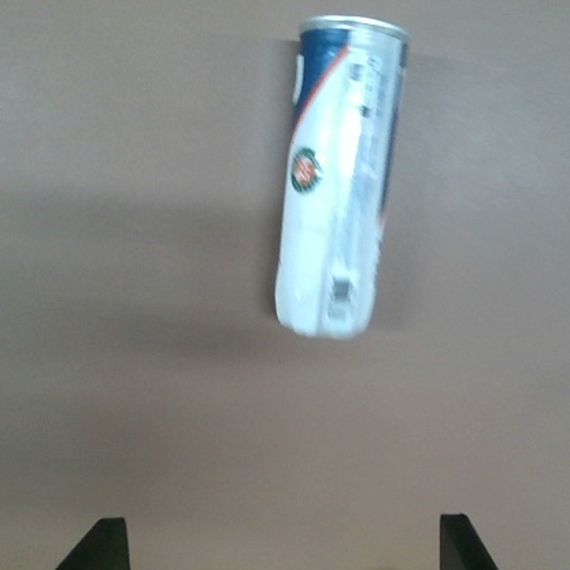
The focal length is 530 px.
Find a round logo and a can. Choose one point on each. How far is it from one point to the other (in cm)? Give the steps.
Round logo: pixel (306, 174), depth: about 35.8 cm
Can: pixel (351, 55), depth: about 33.2 cm
Gap across the image: about 7.4 cm
Depth gap = 35.8 - 33.2 = 2.6 cm
Straight-line distance = sqrt(gap across the image^2 + depth gap^2) = sqrt(7.4^2 + 2.6^2) = 7.8 cm
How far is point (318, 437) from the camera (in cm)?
48.5
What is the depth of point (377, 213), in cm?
37.0
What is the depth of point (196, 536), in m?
0.520
